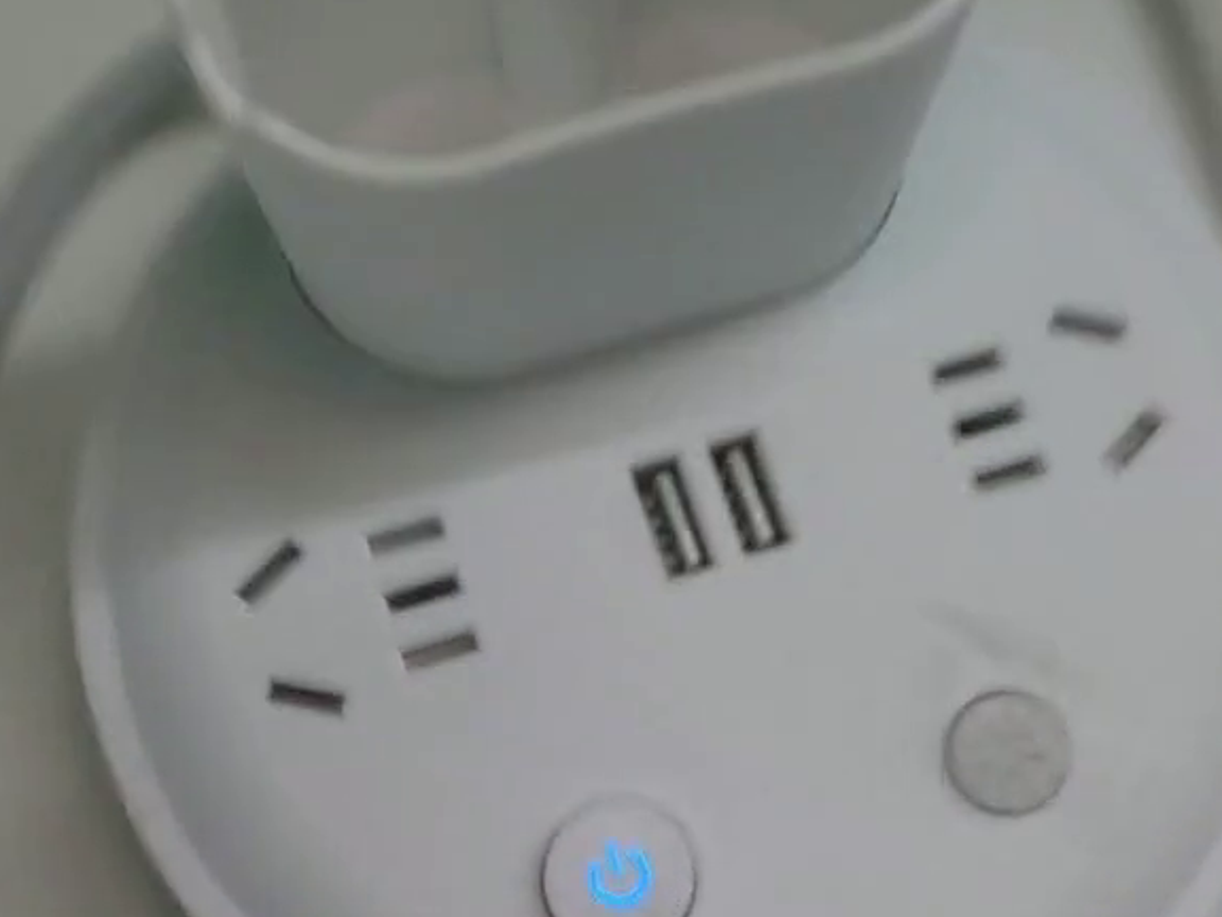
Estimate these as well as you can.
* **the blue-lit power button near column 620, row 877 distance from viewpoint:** 20 centimeters
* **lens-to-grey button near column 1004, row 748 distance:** 21 centimeters
